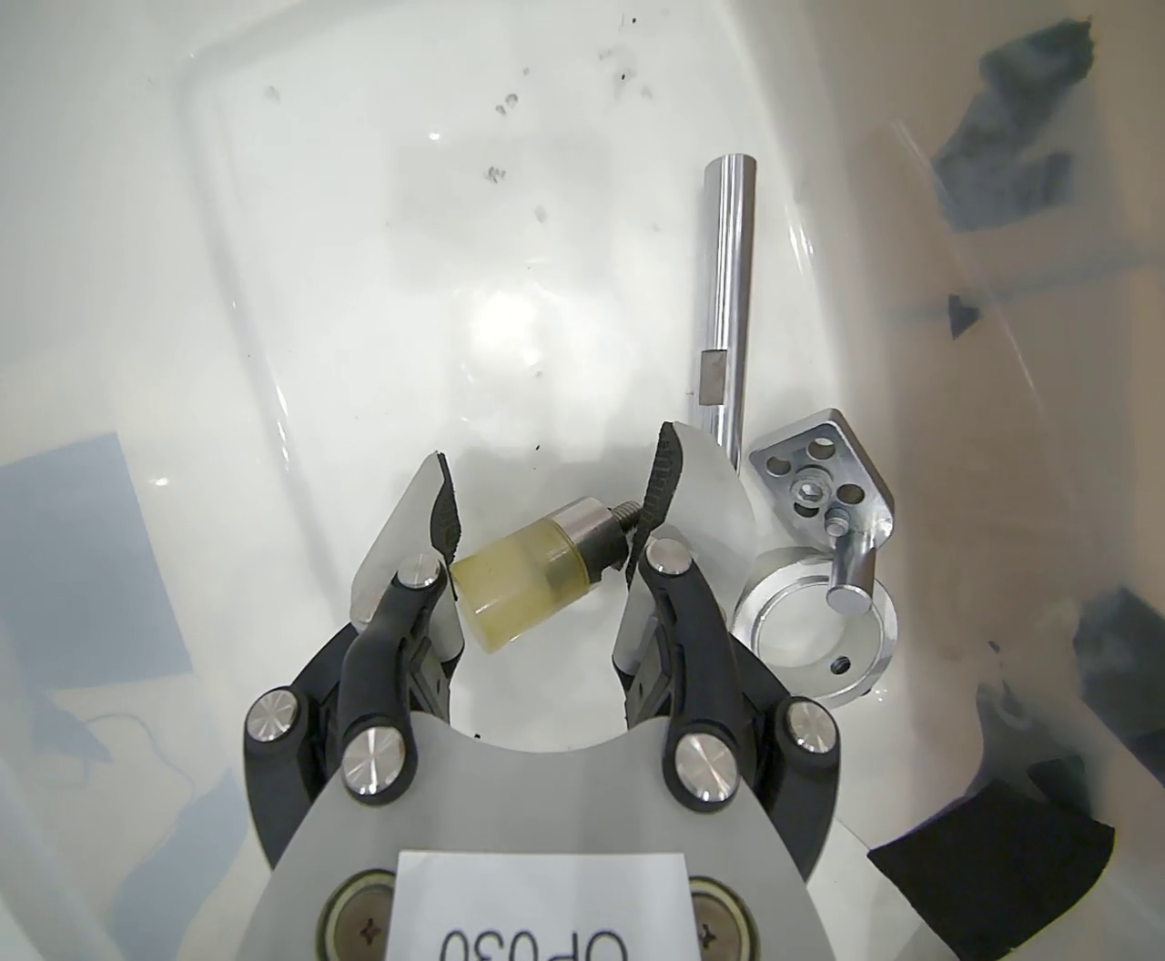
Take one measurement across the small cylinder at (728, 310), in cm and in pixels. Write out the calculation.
Physical size ≈ 1.4 cm
Endpoints: (701, 309), (748, 311)
Apparent size = √((748 − 701)² + (311 − 309)²) = 47 px
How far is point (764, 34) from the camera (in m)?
0.112
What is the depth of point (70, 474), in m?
0.154
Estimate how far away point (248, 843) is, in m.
0.168
